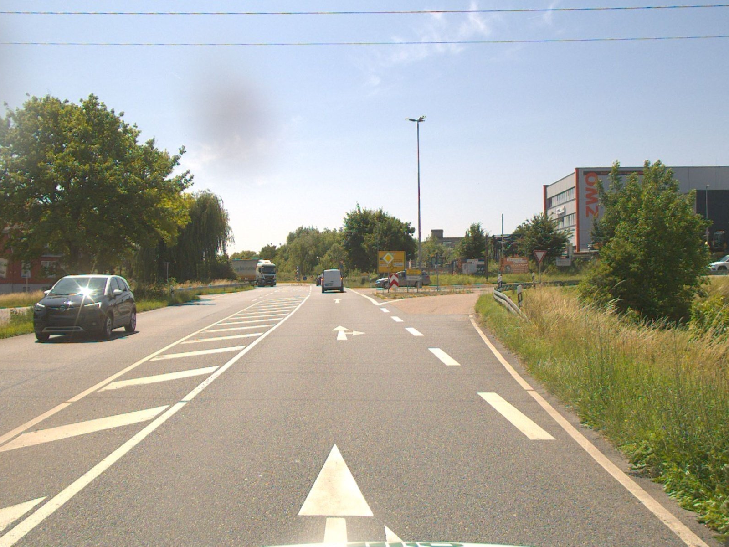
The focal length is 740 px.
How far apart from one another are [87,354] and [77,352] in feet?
2.52

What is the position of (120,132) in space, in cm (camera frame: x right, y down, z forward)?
(-1719, -948, 5185)

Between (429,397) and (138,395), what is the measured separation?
3.77 meters

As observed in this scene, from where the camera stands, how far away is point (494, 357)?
13494mm

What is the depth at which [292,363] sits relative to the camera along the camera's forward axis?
42.1 feet

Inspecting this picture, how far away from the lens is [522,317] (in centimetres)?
1810

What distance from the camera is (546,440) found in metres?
6.86

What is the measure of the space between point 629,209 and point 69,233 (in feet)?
107

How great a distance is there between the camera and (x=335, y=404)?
885 centimetres

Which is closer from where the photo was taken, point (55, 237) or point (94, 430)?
point (94, 430)

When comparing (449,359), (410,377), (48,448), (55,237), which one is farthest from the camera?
(55,237)

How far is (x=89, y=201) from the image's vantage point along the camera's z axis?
39918 millimetres

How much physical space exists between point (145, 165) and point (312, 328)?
100 ft

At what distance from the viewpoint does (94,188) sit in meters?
41.7

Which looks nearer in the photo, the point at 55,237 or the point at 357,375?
the point at 357,375

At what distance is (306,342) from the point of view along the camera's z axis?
16.7 meters

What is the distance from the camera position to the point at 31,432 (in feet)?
23.8

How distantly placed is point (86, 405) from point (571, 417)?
5.60 m

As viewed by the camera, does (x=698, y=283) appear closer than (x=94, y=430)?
No

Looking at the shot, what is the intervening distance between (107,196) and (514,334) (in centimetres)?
3245

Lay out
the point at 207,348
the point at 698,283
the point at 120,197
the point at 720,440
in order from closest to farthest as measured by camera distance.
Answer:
the point at 720,440 < the point at 207,348 < the point at 120,197 < the point at 698,283

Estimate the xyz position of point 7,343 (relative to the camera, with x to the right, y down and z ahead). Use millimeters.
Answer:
(-8473, 1571, 17509)

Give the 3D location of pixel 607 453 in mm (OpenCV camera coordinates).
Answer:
(2092, 1480, 6341)
